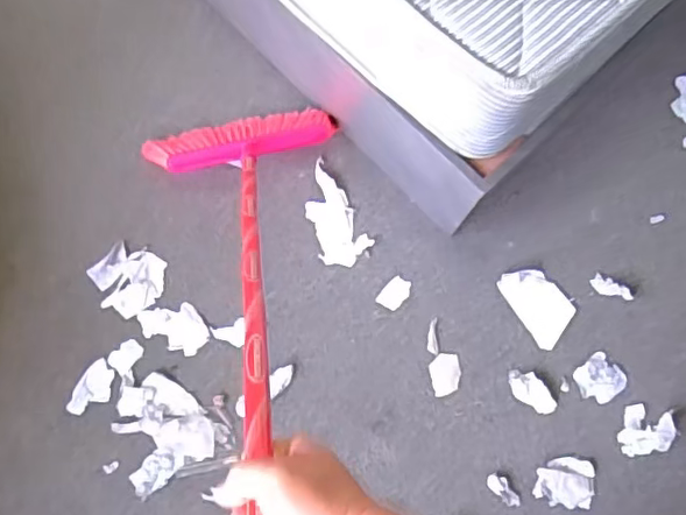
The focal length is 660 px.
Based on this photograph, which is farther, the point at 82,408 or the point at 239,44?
the point at 239,44

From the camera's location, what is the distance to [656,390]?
1.123m

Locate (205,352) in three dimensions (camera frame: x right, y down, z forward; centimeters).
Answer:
(-23.3, 16.1, 110.8)

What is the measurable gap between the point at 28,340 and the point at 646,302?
41.68 inches

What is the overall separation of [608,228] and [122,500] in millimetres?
944

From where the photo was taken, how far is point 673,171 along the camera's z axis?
4.013ft

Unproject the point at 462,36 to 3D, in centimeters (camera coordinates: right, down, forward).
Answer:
(14.1, -26.0, 78.4)

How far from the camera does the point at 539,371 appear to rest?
1.126 m

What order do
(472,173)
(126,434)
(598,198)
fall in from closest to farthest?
(472,173)
(126,434)
(598,198)

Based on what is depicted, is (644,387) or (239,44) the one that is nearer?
(644,387)

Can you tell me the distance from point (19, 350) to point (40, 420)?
0.125 metres

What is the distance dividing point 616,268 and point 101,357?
893 millimetres

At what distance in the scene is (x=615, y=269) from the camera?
116.2 cm

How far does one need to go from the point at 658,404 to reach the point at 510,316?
275mm

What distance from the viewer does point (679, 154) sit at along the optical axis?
4.025 feet

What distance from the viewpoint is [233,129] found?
1167 millimetres

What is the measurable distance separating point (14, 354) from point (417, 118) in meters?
0.775

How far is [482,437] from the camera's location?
3.594 ft

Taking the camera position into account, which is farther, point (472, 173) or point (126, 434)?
point (126, 434)

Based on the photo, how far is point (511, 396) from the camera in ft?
3.630

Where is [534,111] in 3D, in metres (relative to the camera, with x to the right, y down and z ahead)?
(0.268, -0.205, 0.941)

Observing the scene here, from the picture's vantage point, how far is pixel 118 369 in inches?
43.00

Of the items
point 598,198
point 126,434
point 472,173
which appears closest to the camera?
point 472,173
